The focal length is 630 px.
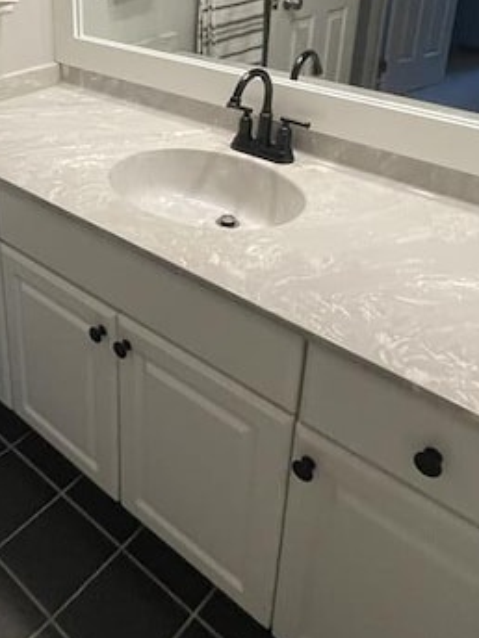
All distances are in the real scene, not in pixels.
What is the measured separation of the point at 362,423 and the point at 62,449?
0.83 metres

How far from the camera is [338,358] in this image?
37.6 inches

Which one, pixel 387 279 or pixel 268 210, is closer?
pixel 387 279

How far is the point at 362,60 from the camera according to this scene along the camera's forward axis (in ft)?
4.50

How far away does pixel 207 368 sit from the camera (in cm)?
113

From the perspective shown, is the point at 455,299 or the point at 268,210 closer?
the point at 455,299

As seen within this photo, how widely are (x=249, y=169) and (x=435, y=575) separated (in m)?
0.77

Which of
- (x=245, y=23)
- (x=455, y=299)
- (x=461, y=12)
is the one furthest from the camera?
(x=245, y=23)

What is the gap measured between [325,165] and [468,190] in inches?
10.9

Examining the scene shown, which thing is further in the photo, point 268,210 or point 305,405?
point 268,210

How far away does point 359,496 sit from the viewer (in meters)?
1.06

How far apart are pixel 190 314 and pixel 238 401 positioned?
6.2 inches

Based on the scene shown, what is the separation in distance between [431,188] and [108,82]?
0.89m

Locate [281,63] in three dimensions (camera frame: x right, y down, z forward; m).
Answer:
(0.11, -0.63, 1.49)

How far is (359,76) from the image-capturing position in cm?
137

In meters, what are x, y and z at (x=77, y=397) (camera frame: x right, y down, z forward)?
(-0.36, 0.16, 1.43)

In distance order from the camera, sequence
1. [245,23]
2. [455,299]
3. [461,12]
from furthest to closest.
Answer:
[245,23]
[461,12]
[455,299]

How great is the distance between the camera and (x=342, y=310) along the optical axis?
3.19 ft

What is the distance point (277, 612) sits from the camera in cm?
131

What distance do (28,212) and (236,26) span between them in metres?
0.73

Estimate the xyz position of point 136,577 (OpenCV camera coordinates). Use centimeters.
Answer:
(-24, 51, 152)

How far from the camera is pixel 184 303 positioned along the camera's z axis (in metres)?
1.09

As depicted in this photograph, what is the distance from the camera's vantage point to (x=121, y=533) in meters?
1.59
